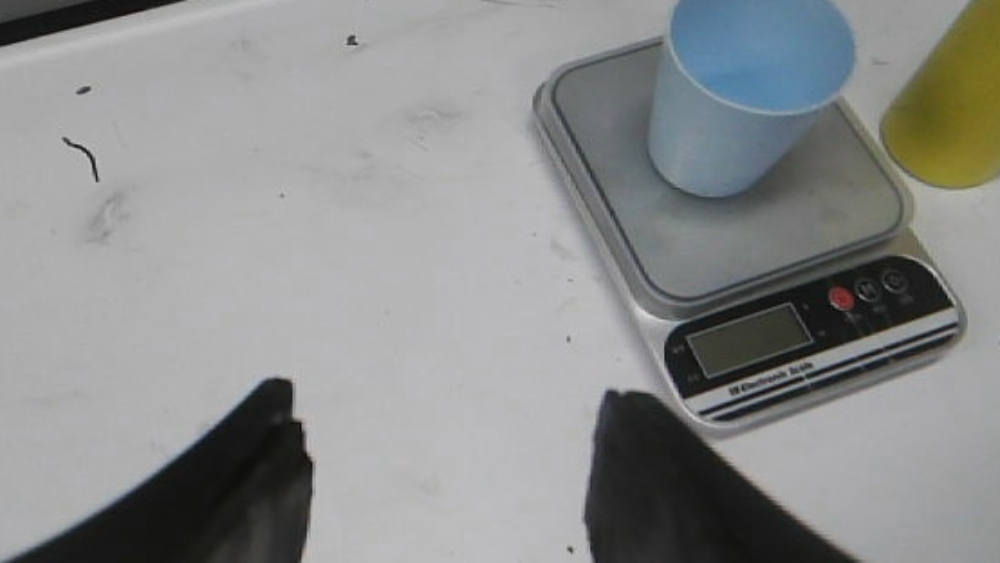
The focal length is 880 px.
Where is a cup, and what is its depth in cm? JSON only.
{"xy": [744, 85], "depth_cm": 39.7}
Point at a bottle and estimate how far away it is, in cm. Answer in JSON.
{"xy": [981, 78], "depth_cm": 41.1}
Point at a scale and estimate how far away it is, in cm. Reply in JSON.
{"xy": [753, 222], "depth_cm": 41.2}
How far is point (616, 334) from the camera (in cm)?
42.4
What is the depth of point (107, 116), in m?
0.474
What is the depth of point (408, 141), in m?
0.474
